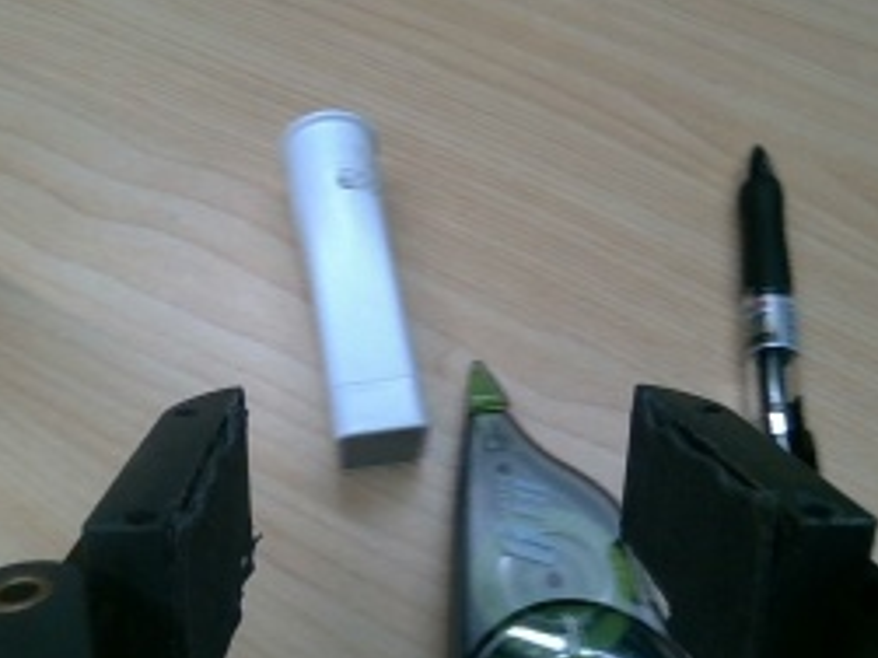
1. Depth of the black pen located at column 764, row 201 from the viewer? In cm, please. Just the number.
20.5
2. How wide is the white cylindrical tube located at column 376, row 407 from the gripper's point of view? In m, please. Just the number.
0.019
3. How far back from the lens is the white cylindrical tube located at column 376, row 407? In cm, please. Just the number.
15.7
